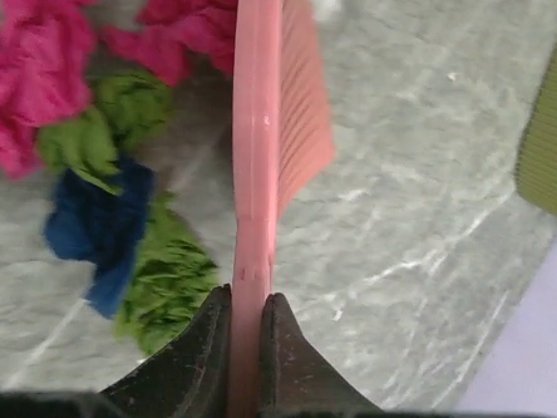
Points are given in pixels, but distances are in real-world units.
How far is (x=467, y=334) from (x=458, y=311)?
44mm

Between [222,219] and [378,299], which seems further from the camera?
[378,299]

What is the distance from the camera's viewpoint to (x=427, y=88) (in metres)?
0.29

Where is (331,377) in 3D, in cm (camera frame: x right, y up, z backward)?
(0.9, -2.8, -8.7)

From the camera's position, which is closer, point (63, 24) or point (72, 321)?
point (63, 24)

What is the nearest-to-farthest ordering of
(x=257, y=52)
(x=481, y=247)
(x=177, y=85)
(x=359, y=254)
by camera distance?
(x=257, y=52) < (x=177, y=85) < (x=359, y=254) < (x=481, y=247)

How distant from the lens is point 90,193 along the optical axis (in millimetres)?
180

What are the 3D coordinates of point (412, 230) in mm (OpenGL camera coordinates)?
(84, -14, -340)

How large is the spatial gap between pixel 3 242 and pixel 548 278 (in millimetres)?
485

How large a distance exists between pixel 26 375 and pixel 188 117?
0.406 ft

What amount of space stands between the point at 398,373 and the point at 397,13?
0.908 ft

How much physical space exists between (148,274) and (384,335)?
21.5 centimetres

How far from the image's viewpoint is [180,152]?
21.5 centimetres

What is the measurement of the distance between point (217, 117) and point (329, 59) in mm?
59

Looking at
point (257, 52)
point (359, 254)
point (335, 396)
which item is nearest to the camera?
point (335, 396)

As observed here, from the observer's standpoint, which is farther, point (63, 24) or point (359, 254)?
point (359, 254)

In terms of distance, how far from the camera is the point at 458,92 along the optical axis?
0.31 meters

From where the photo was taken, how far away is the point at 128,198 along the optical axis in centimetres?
17.9

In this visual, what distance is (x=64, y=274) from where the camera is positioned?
0.678ft

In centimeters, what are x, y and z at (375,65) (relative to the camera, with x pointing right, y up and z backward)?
(4.6, 6.7, -25.9)

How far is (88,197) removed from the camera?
181 millimetres

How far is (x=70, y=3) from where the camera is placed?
0.538ft

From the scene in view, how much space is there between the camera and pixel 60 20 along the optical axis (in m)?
0.16
